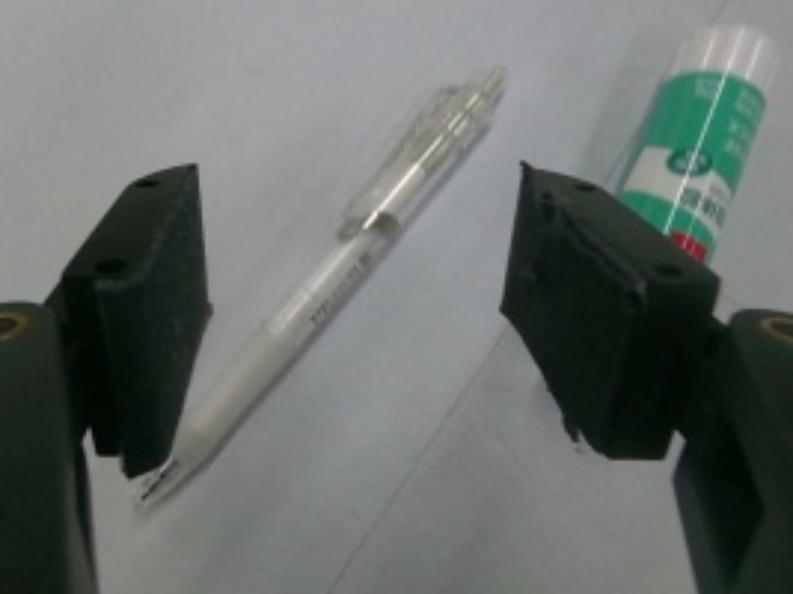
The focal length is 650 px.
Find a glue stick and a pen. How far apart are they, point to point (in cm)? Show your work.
Glue stick: at (696, 135), depth ≈ 15.3 cm
Pen: at (446, 129), depth ≈ 18.0 cm
Difference across the image ≈ 5.5 cm
Depth difference = 18.0 − 15.3 = 2.7 cm
Straight-line distance = √(difference across the image² + depth difference²) = √(5.5² + 2.7²) = 6.1 cm
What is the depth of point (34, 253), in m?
0.18
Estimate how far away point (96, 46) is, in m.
0.19
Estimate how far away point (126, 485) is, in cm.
16.4
